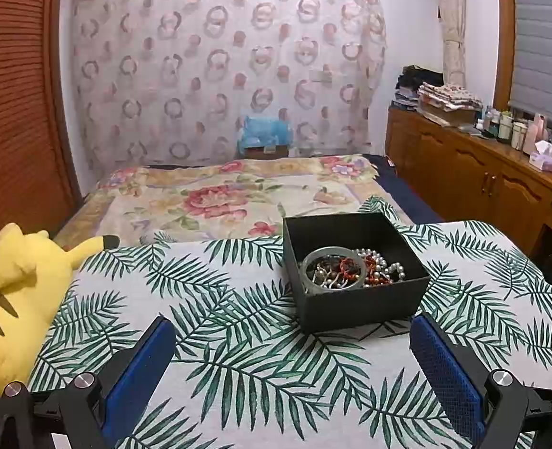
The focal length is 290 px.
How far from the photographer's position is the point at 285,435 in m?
0.183

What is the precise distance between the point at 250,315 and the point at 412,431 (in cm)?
19.3

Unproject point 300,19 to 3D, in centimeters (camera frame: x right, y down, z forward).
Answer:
(14.6, -143.0, 168.1)

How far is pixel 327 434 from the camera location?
0.181m

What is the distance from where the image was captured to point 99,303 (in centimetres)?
29.7

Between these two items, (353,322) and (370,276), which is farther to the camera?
(370,276)

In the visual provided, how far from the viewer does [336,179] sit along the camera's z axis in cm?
132.5

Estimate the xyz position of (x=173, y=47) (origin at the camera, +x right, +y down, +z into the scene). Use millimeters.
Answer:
(-713, -1204, 1654)

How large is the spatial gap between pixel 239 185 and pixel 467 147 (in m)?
1.231

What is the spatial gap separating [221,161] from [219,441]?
2080 millimetres

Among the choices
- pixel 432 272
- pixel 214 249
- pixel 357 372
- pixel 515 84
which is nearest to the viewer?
pixel 357 372

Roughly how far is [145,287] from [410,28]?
2444 millimetres

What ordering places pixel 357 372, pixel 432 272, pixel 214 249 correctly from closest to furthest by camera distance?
1. pixel 357 372
2. pixel 432 272
3. pixel 214 249

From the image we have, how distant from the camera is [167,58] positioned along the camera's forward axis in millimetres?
1683

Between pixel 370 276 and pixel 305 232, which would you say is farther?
pixel 305 232

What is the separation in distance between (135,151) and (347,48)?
171.8 cm

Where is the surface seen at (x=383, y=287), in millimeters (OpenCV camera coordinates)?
(95, 56, 245)

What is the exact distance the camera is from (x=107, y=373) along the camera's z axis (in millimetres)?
69

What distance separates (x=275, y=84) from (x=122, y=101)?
1.105m

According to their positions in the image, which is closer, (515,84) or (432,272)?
(432,272)

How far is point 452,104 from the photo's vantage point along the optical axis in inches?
54.57

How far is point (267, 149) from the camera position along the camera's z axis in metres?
1.960

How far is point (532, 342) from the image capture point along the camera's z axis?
219mm
